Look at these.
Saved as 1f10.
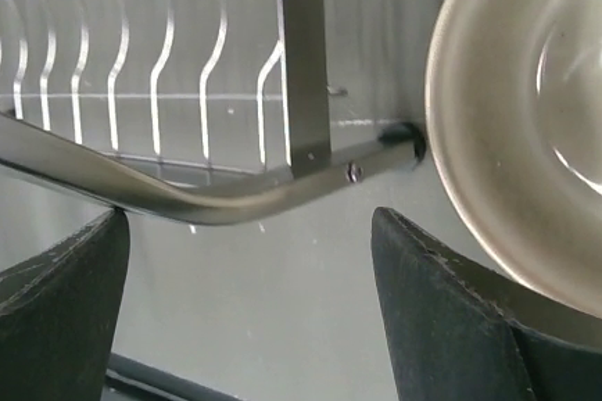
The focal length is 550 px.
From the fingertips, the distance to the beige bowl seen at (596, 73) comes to 15cm.
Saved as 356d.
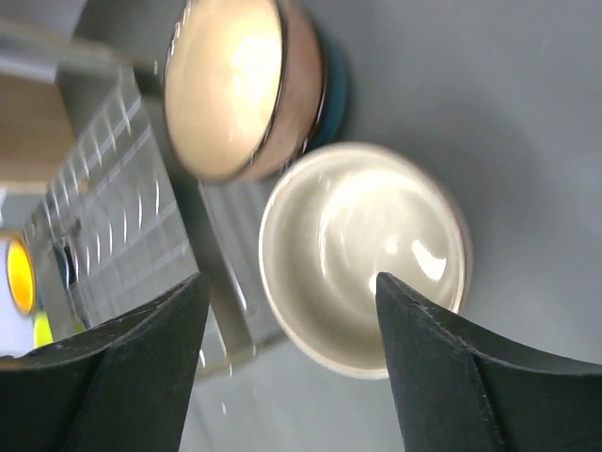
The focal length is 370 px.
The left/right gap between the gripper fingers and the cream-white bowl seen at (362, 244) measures 5cm to the right.
